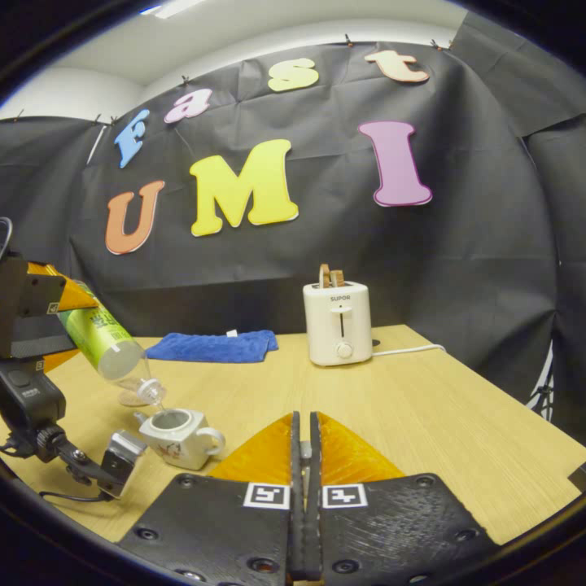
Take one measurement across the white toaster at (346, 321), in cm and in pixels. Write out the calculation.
Actual size ≈ 12.0 cm
Opposite edges: (306, 325), (369, 319)
Apparent size = √((369 − 306)² + (325 − 319)²) = 63 px
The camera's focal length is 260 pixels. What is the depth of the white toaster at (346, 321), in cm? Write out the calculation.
Depth = focal length × actual size ÷ apparent size = 260 × 12.0 ÷ 63 = 49.5 cm
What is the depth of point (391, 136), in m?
0.568
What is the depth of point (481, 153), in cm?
51.6
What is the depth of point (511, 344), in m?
0.555
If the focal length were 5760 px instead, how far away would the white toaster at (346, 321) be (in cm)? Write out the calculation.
Depth = focal length × actual size ÷ apparent size = 5760 × 12.0 ÷ 63 = 1097.1 cm
